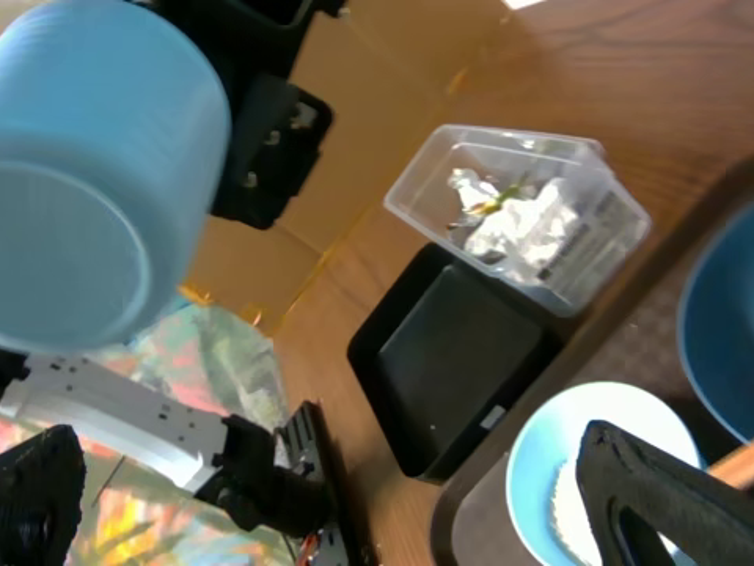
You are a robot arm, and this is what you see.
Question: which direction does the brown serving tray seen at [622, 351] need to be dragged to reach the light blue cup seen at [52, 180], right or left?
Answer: left

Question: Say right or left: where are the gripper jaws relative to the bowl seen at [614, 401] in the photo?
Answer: left

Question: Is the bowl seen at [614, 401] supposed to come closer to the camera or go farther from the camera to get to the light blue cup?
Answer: closer

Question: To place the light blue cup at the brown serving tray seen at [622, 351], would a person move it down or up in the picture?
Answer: down

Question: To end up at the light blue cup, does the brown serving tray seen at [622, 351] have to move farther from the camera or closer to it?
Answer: closer

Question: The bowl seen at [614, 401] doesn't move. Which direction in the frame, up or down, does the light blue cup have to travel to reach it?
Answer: down

